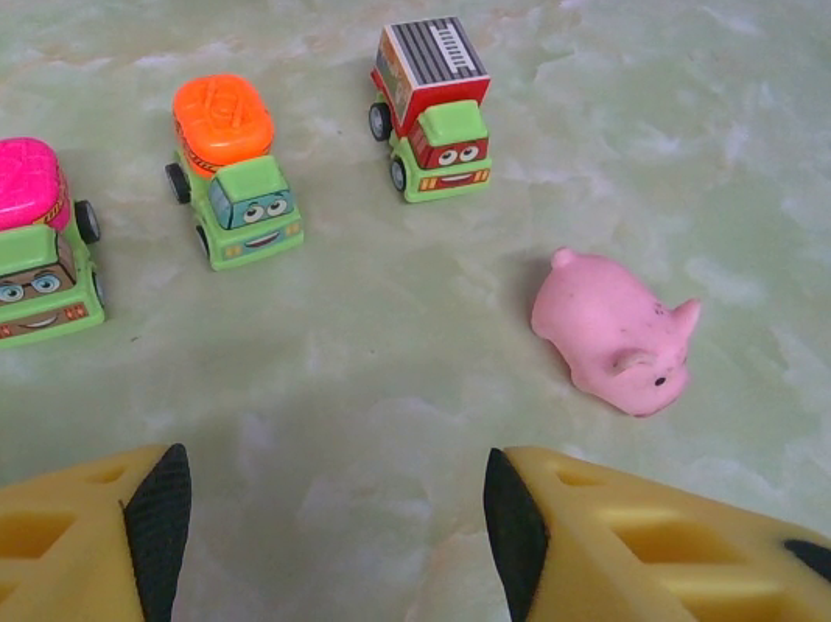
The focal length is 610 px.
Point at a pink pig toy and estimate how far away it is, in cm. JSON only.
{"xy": [621, 342], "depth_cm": 15.9}
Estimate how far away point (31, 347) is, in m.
0.169
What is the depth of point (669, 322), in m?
0.162
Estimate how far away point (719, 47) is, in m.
0.257
